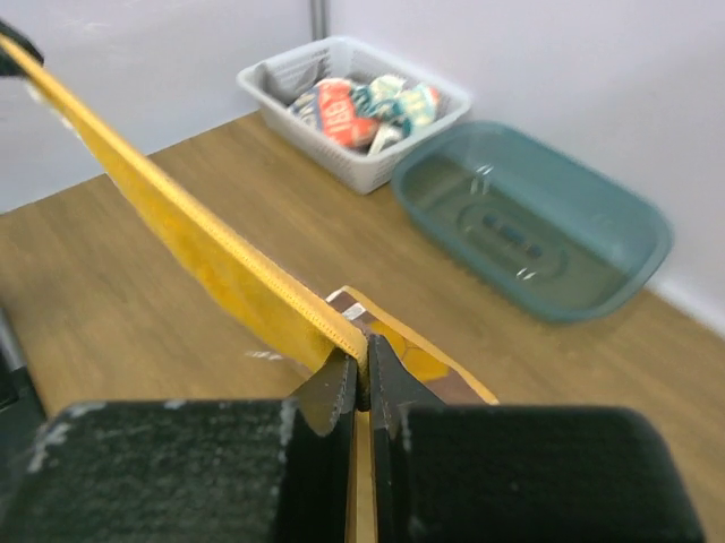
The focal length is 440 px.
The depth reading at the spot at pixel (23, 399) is 50.3 centimeters.
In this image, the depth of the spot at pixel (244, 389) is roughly 52.3 centimeters.
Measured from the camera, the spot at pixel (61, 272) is 63.0 centimeters away.
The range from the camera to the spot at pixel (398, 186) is 63.5 centimeters.
